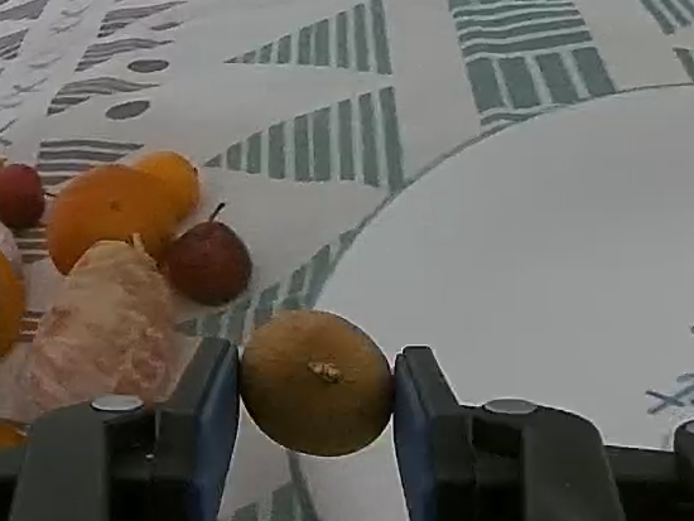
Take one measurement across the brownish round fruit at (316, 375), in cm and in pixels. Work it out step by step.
Real span ≈ 2.0 cm
Edge pixels: (316, 312), (316, 454)
Apparent span = 454 - 312 = 142 px
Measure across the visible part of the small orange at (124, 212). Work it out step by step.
Real span ≈ 4.1 cm
Edge pixels: (46, 227), (173, 204)
Apparent span = sqrt((173 - 46)^2 + (227 - 204)^2) = 129 px
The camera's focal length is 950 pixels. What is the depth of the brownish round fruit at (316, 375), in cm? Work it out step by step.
Distance = focal length * real span / apparent span = 950 * 2.0 / 142 = 13.4 cm
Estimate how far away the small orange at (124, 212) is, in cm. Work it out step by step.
Distance = focal length * real span / apparent span = 950 * 4.1 / 129 = 30.2 cm
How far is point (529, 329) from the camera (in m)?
0.239
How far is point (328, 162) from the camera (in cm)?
33.7
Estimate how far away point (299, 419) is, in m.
0.122
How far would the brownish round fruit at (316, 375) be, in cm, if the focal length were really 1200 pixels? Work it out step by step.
Distance = focal length * real span / apparent span = 1200 * 2.0 / 142 = 16.9 cm
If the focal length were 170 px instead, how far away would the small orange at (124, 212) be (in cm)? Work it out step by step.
Distance = focal length * real span / apparent span = 170 * 4.1 / 129 = 5.4 cm
